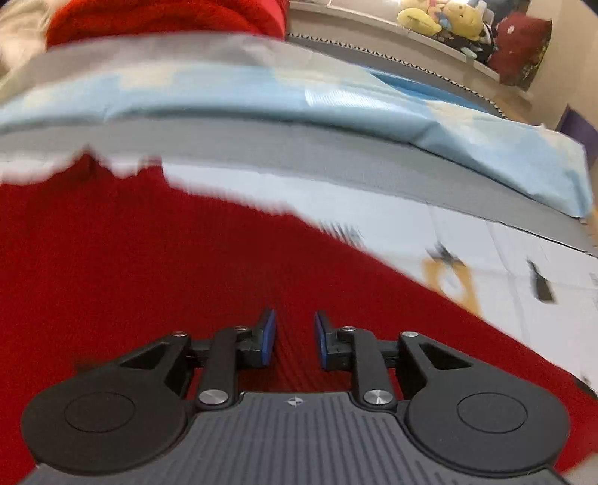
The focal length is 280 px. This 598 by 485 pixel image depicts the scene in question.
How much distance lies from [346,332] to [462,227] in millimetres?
251

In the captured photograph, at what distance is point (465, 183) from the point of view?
1.106 ft

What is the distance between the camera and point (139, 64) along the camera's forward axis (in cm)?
39.3

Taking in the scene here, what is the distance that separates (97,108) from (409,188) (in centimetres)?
48.2

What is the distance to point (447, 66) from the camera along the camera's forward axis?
743 millimetres

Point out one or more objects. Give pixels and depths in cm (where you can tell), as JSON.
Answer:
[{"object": "grey band", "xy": [299, 157]}, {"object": "light blue folded cloth", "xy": [336, 108], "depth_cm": 34.6}]

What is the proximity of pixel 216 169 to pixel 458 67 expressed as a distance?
1.01 metres

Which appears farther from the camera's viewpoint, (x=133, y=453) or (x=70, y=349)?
(x=70, y=349)

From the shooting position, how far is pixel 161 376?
0.204ft

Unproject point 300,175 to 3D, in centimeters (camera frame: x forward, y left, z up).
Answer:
(28.2, -0.4, 7.8)

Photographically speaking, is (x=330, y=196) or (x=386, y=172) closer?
(x=330, y=196)

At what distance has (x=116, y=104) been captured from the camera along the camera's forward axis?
0.33m

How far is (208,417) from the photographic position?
0.166 feet

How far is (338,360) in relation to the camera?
0.09m

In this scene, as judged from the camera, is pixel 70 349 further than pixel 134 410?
Yes

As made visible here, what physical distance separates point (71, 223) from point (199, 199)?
125 mm

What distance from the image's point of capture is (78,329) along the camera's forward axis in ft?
0.44

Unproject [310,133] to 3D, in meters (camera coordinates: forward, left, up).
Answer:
(0.339, -0.018, 0.153)
